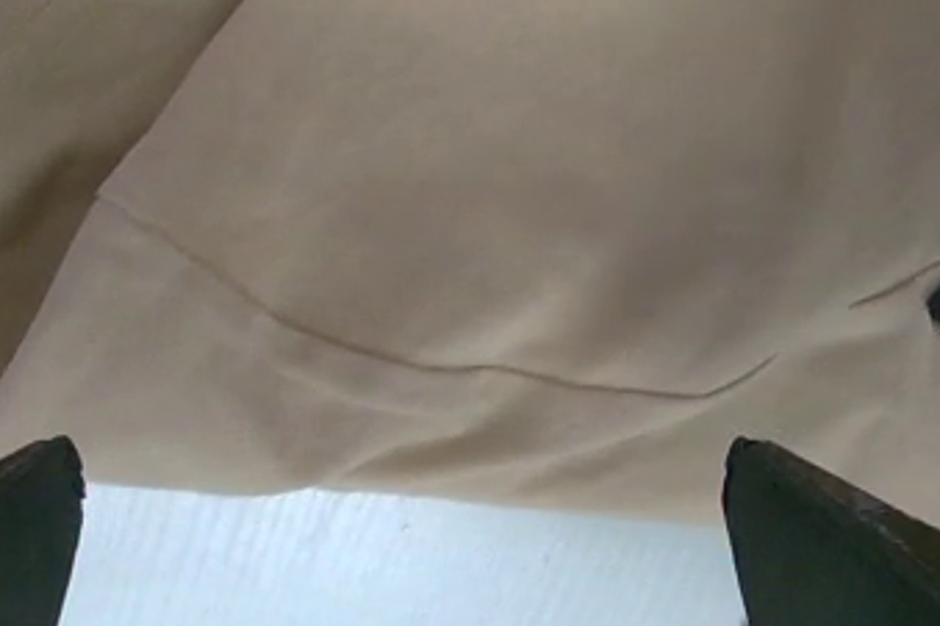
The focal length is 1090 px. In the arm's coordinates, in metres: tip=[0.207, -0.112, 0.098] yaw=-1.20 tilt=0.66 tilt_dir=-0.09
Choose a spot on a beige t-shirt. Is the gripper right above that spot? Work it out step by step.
Beige t-shirt: at (481, 78)
Spot straight below the gripper: (276, 330)
Error right in the image: about 0.046 m
Error up in the image: about 0.047 m
Image right, in the arm's axes = (cos(yaw), sin(yaw)) = (cos(-1.20), sin(-1.20)) = (0.362, -0.932)
Image up, in the arm's axes = (-sin(yaw), cos(yaw)) = (0.932, 0.362)
Move = error right * image right + error up * image up = 0.046 * (0.362, -0.932) + 0.047 * (0.932, 0.362) = (0.060, -0.026) m
Goal = tip + move = (0.207, -0.112) + (0.060, -0.026) = (0.267, -0.138) m
Length of the move = sqrt(0.060^2 + (-0.026)^2) = 0.065 m
Lined up (within 0.02 m)? 0.065 >= 0.02, so no
